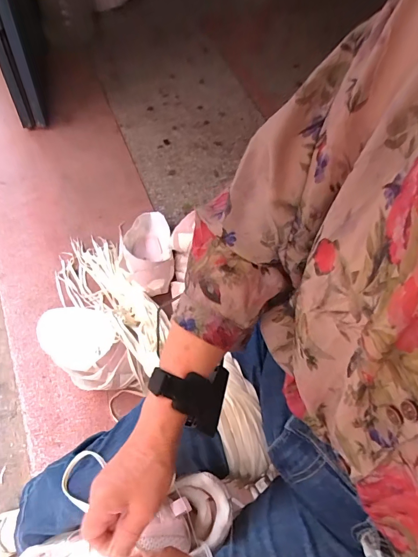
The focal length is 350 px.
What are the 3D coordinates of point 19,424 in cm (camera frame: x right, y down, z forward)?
(-46.7, 35.8, 78.3)

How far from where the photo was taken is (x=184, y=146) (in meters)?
1.38

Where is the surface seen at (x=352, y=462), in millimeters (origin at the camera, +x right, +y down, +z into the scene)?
(94, 123, 234)

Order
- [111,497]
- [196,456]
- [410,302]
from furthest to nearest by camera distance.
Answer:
[196,456]
[111,497]
[410,302]

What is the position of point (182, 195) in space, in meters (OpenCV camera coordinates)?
(-0.097, -0.269, 1.223)

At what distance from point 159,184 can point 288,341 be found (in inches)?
40.81

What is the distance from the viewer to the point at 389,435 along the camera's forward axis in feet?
0.73

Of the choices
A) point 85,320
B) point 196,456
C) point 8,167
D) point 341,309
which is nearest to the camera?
point 341,309

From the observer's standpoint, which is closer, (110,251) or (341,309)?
(341,309)

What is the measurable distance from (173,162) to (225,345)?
1.12 metres

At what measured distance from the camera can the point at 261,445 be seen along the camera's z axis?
0.41 m

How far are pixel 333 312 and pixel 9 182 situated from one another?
1.25 metres

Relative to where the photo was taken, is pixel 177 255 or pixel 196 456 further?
pixel 177 255

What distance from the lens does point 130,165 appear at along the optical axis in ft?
4.11

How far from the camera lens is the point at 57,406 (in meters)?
0.81

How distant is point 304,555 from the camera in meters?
0.34

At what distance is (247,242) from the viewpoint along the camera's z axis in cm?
29.5

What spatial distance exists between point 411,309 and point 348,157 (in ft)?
0.34

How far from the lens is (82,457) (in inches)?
15.31

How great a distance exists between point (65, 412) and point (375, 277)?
2.674ft

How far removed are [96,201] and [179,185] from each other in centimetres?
28.6

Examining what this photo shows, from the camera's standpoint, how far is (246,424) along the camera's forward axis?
40.8cm

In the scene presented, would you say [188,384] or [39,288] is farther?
[39,288]
